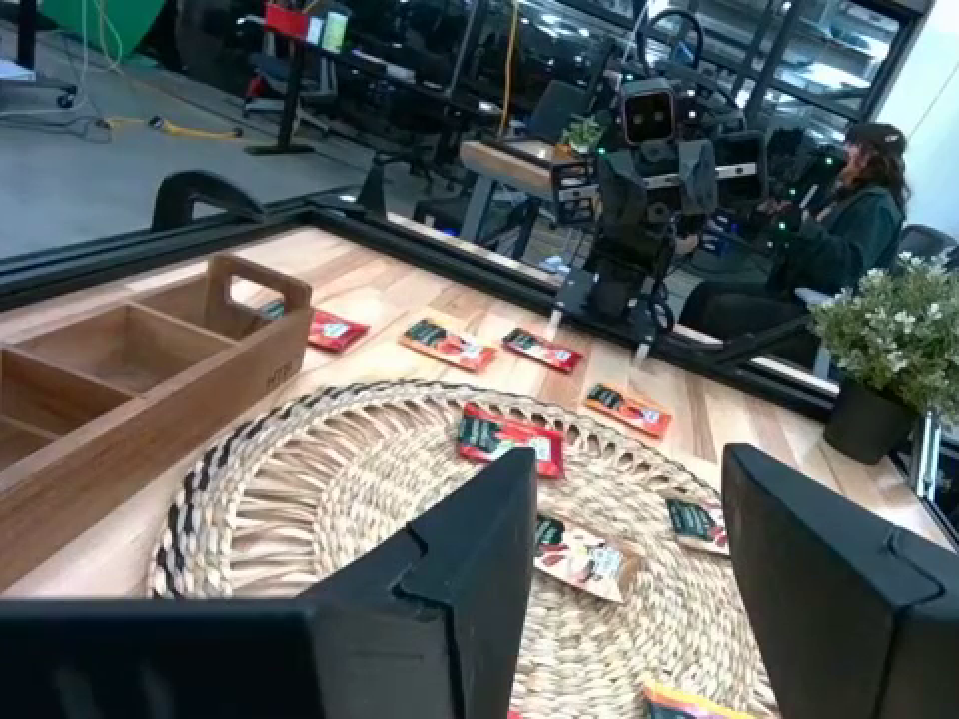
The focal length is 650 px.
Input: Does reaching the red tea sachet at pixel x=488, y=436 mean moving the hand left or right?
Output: Left.
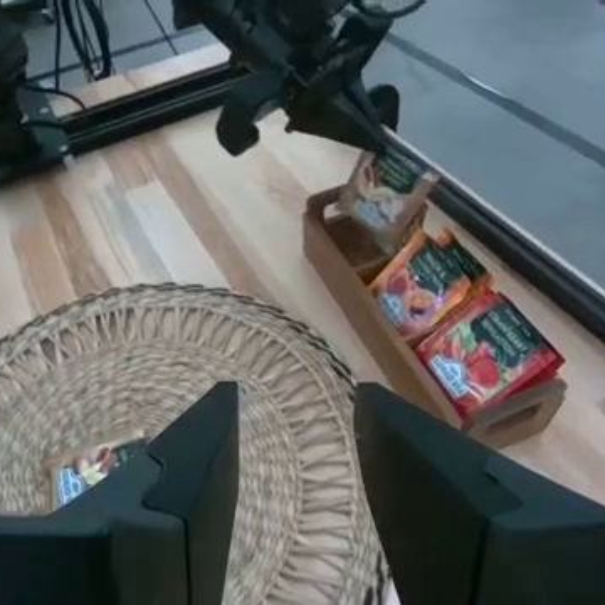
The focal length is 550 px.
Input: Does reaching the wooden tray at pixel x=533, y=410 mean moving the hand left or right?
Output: Right.
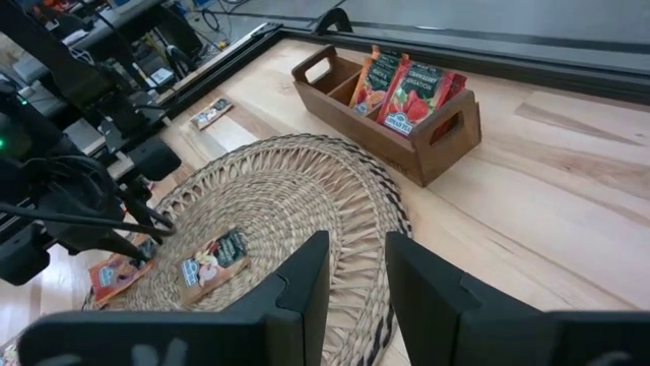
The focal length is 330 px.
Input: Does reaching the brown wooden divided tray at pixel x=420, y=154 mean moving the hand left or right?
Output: Right.
